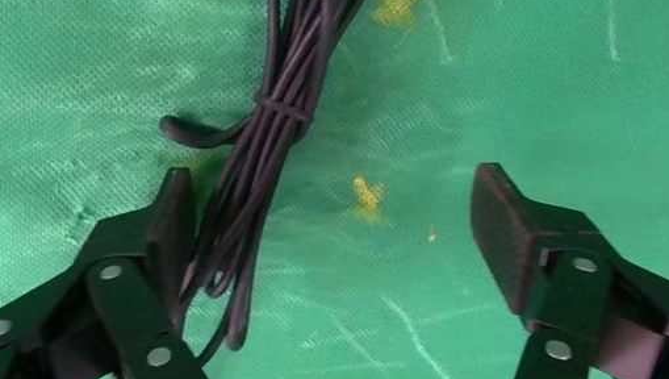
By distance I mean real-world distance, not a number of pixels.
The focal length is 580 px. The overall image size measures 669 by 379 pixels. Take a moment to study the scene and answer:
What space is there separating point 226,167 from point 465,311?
96mm

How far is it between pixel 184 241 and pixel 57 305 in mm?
42

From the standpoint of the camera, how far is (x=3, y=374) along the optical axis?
8.5 cm

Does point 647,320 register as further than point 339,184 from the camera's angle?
No

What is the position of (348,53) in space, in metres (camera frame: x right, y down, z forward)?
(0.004, -0.036, 0.149)

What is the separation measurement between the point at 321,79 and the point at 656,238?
5.32 inches

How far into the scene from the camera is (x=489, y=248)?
0.150m

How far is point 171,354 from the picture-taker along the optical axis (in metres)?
0.088

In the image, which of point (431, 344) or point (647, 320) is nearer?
point (647, 320)

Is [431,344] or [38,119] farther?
[431,344]

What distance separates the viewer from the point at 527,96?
169mm

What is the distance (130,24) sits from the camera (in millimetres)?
133

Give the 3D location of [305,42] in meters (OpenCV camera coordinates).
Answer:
(-0.007, -0.036, 0.137)

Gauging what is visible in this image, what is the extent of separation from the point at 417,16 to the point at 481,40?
21 millimetres

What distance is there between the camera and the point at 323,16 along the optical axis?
0.135 m

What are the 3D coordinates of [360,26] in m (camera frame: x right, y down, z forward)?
(0.007, -0.042, 0.147)

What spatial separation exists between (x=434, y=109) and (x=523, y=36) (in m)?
0.032

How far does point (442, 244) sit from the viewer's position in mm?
181

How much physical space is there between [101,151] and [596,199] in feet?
0.496

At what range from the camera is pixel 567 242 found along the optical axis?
0.397ft

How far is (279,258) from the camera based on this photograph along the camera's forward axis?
0.168 m
